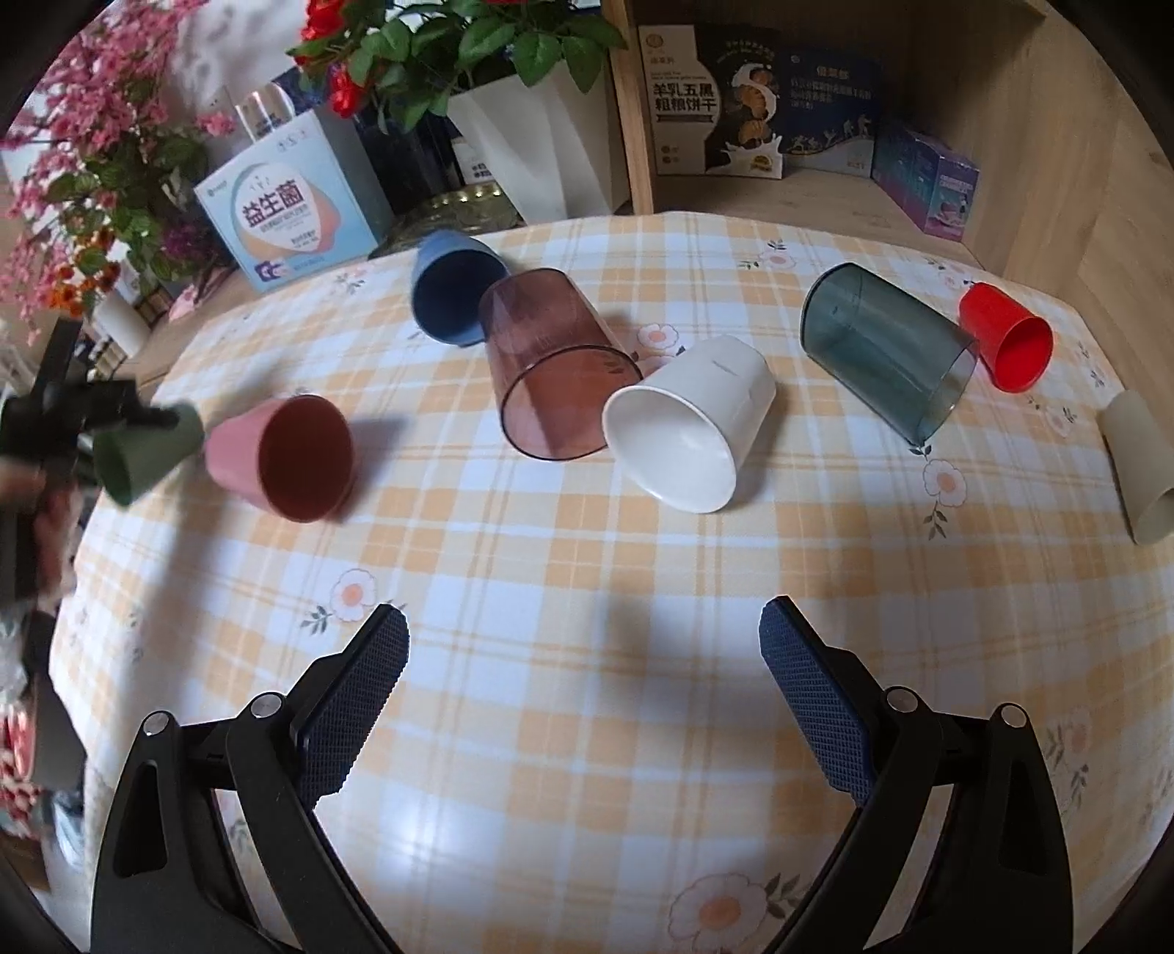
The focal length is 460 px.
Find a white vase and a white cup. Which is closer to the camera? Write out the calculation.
White vase: at (548, 140), depth ≈ 32.0 cm
White cup: at (682, 428), depth ≈ 21.4 cm
Depths: 21.4 < 32.0
Closer to the camera: white cup
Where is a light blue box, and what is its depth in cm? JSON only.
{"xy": [299, 207], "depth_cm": 44.1}
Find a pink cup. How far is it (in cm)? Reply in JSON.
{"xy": [287, 455], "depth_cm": 22.0}
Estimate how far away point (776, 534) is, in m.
0.195
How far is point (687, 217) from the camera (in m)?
0.353
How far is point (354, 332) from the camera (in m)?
0.354
